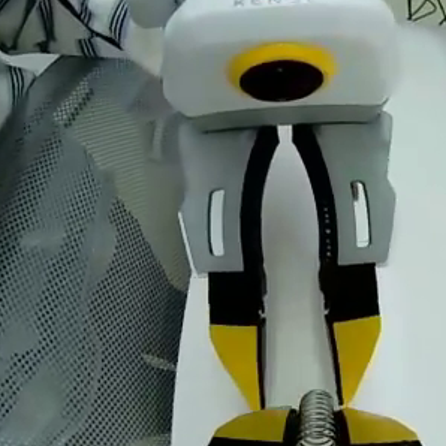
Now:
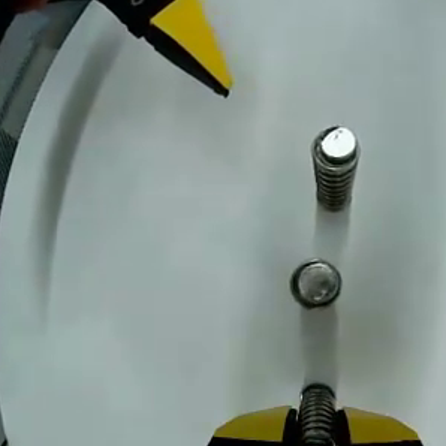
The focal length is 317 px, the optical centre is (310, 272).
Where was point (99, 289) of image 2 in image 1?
[379, 383]
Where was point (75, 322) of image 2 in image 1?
hidden
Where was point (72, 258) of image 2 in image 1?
hidden
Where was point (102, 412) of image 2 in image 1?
out of view
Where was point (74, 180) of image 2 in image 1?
hidden
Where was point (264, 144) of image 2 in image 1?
out of view
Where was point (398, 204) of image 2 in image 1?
out of view
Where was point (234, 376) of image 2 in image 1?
out of view
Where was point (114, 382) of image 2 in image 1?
out of view
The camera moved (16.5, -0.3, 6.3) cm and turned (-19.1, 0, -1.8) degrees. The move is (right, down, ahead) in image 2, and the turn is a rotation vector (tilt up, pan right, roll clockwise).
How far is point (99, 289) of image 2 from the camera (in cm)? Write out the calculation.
Same point in image 1: (379, 383)
Lens distortion: too large to triangulate
Estimated depth ≈ 15.2 cm
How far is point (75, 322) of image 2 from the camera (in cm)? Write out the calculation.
Same point in image 1: hidden, so can't triangulate
Estimated depth ≈ 15.1 cm
